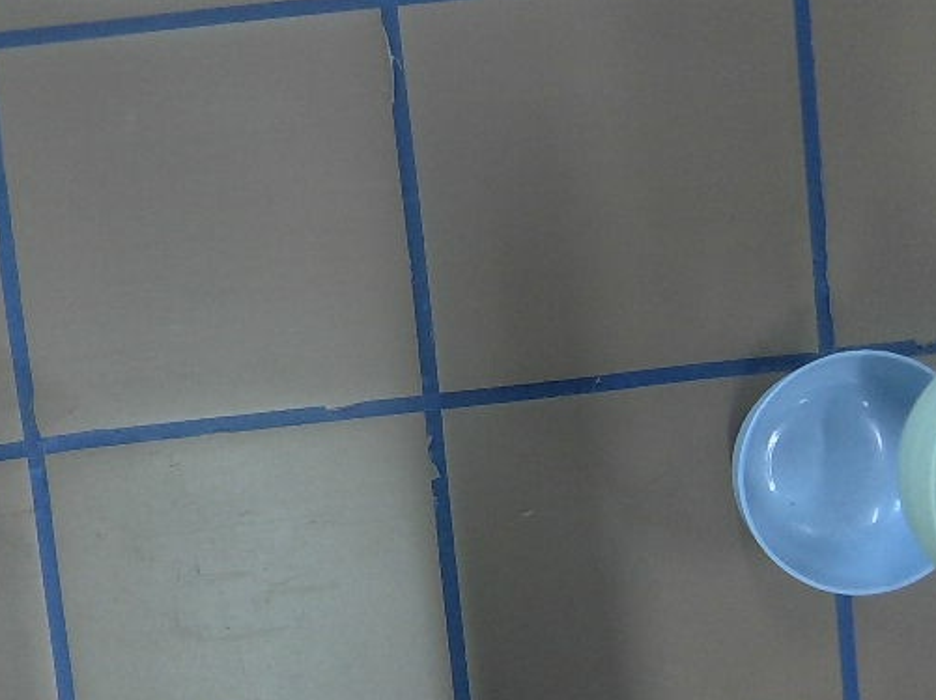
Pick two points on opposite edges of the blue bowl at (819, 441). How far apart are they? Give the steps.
Actual span ≈ 13.6 cm
Edge pixels: (832, 592), (834, 355)
Span in the image = √((834 - 832)² + (592 - 355)²) = 237 px
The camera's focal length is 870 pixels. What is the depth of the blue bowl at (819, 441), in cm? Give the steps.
Depth = focal length · actual span / span in the image = 870 · 13.6 / 237 = 49.9 cm
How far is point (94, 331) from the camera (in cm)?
51.8
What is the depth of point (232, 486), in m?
0.530
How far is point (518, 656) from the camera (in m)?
0.544
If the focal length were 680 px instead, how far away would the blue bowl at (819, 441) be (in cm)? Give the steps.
Depth = focal length · actual span / span in the image = 680 · 13.6 / 237 = 39.0 cm
